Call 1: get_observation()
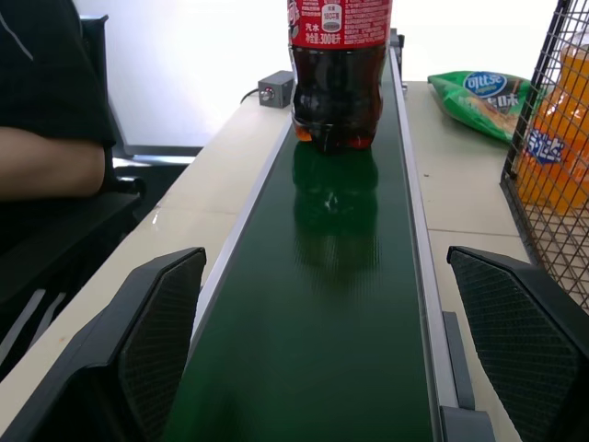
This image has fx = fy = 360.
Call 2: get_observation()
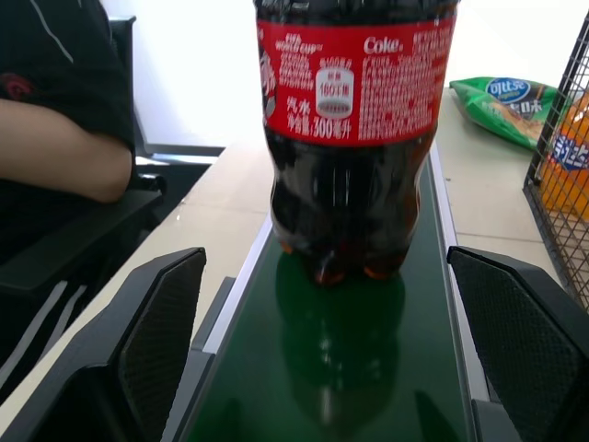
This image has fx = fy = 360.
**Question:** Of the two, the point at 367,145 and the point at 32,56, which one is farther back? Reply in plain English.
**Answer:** When the point at 367,145 and the point at 32,56 are compared by camera distance, the farther is the point at 32,56.

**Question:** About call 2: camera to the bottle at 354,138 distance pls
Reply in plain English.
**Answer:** The bottle at 354,138 is at a depth of 11.5 centimeters.

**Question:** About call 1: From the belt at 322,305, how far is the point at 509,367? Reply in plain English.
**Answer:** Straight-line distance, the belt at 322,305 to the point at 509,367: 7.0 centimeters.

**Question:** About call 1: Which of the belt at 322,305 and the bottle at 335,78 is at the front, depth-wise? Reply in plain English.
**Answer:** Between the belt at 322,305 and the bottle at 335,78, the one that comes first in depth is the belt.

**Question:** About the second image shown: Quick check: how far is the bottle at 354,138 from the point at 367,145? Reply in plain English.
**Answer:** As the crow flies, the bottle at 354,138 to the point at 367,145 is 0.5 centimeters.

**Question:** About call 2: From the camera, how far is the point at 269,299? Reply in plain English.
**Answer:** As far as I can tell, the point at 269,299 is 14.6 centimeters from the camera.

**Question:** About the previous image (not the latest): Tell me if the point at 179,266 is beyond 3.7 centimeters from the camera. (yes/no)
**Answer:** yes

